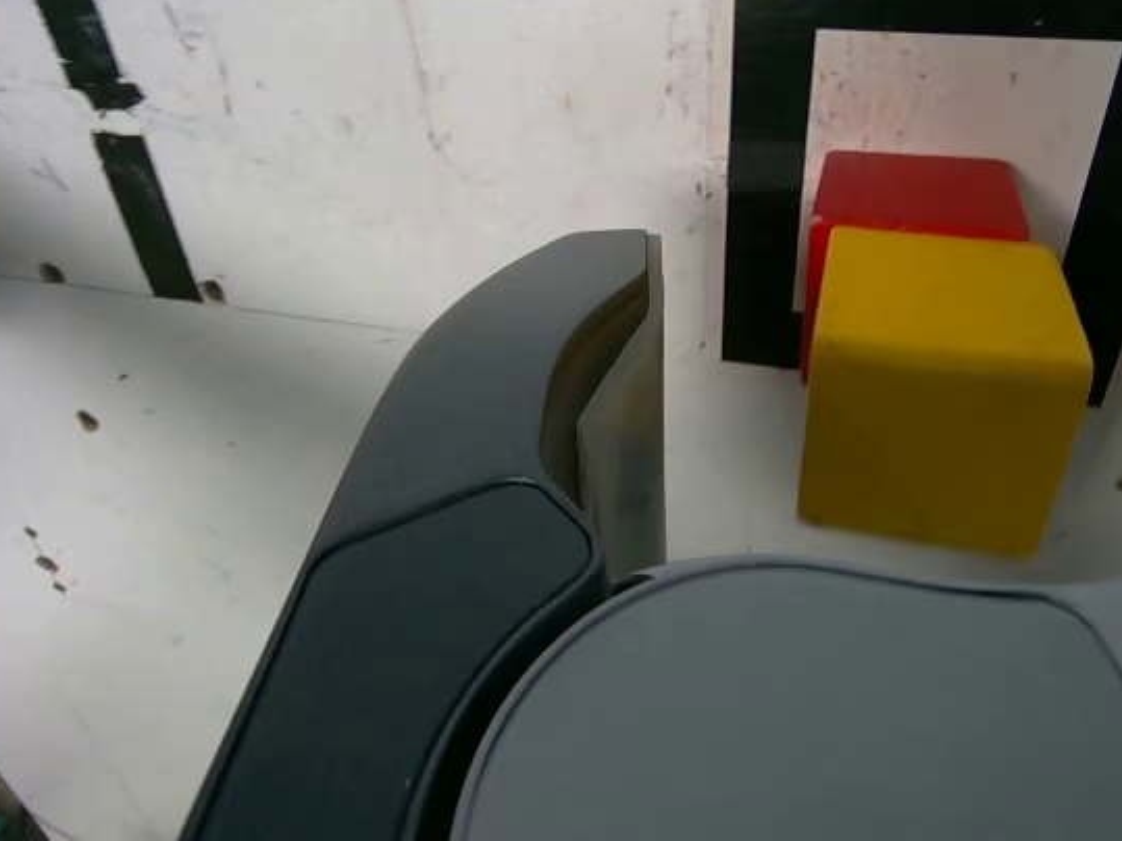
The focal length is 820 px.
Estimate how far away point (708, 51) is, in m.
0.181
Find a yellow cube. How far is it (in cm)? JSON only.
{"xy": [952, 361], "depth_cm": 11.9}
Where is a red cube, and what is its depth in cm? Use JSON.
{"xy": [960, 196], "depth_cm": 16.1}
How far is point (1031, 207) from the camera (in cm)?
18.1
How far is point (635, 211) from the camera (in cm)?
20.6
